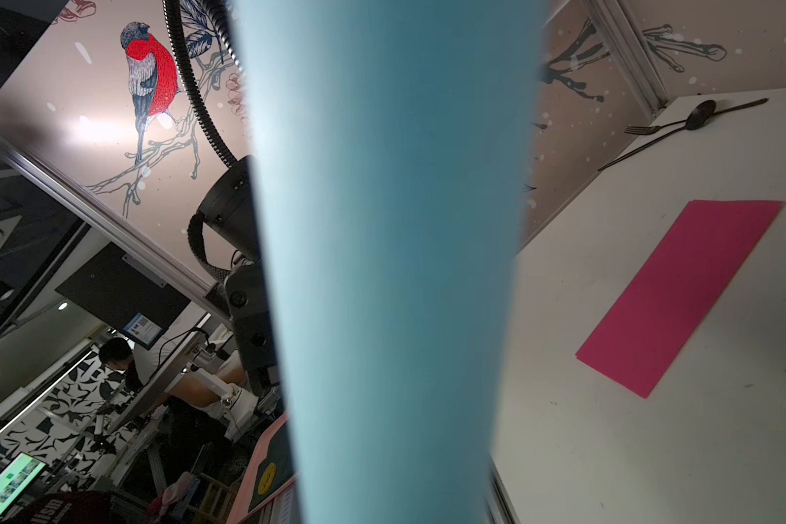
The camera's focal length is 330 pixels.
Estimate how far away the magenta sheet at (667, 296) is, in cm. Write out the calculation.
Real size ≈ 29.7 cm
Endpoints: (610, 377), (736, 201)
Size in pixels = √((736 - 610)² + (377 - 201)²) = 216 px
Distance from the camera = focal length × real size / size in pixels = 330 × 29.7 / 216 = 45.4 cm
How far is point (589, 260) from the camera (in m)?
0.59
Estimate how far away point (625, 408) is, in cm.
40.2
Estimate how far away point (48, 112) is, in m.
0.63
